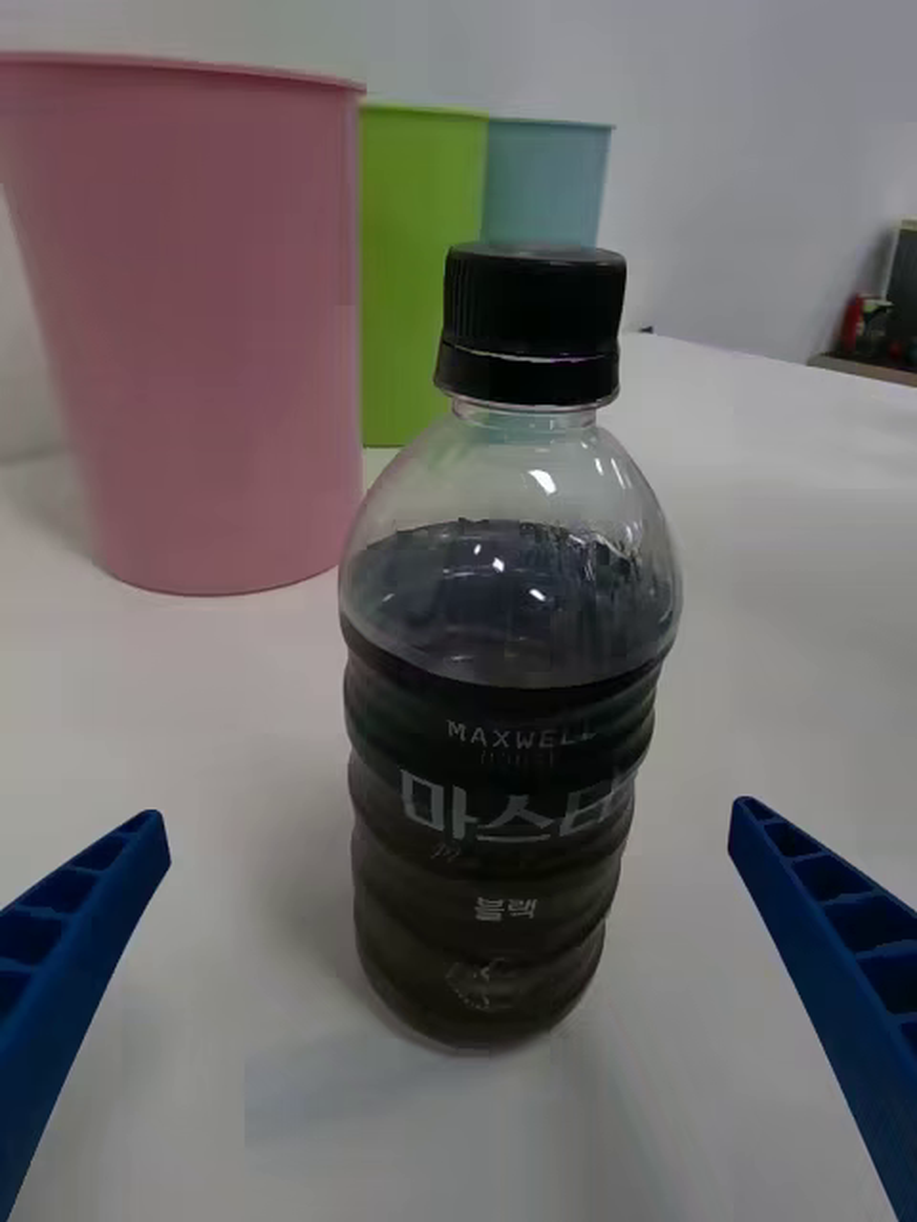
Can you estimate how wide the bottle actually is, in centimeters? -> Approximately 6.3 centimetres.
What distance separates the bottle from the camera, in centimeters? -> Approximately 13.1 centimetres.
